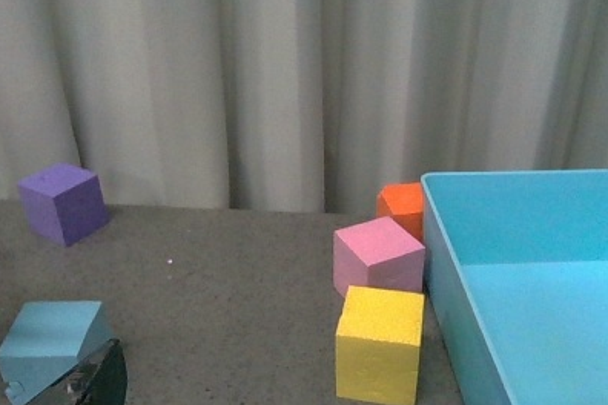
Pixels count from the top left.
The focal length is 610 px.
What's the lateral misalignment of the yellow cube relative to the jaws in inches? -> right: 1.5
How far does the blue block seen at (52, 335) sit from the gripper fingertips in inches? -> 15.2
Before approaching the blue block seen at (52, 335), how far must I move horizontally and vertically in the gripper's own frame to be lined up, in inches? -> left: 7.6 / down: 8.6
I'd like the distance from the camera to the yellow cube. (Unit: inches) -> 17.2
